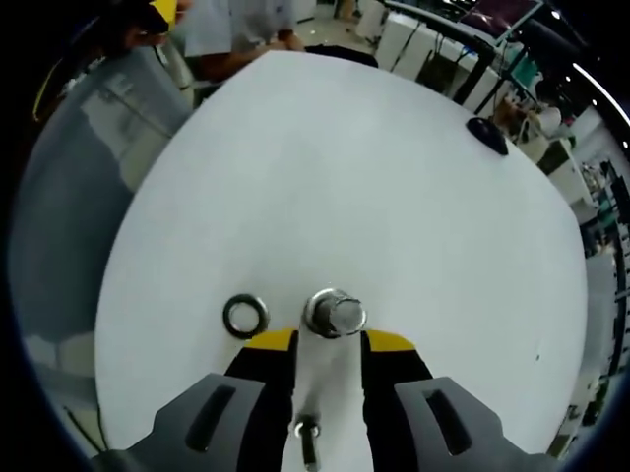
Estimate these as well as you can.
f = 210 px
Operator: From the camera, how far is the surface at column 271, row 165 (centimeters)? No need to be exact. Just the number.
Robot: 19
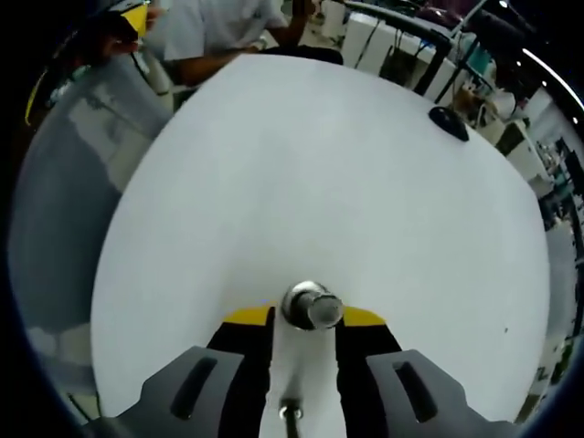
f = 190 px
Operator: From the camera, how far is the surface at column 331, row 190 (centimeters)? No need to be exact. Just the number.
Robot: 18
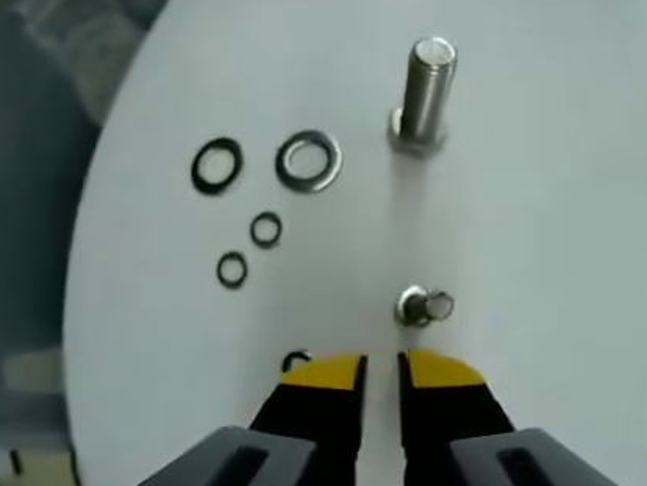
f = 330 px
Operator: From the camera, how far is the surface at column 569, row 80 (centimeters)? No need to be exact. Just the number.
Robot: 16
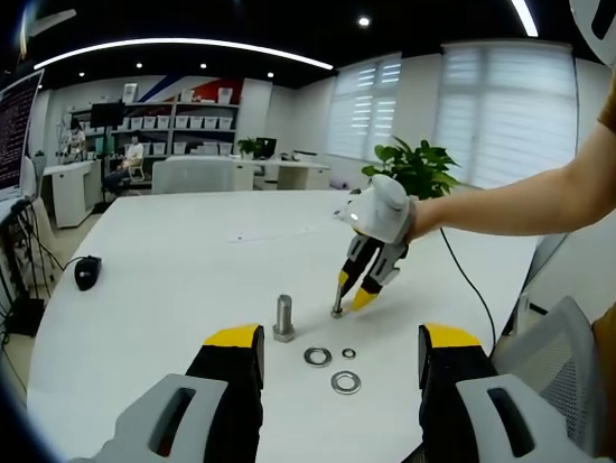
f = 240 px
Operator: From the camera, how far is the surface at column 370, row 218 (centimeters)? No need to be exact. Just the number.
Robot: 27
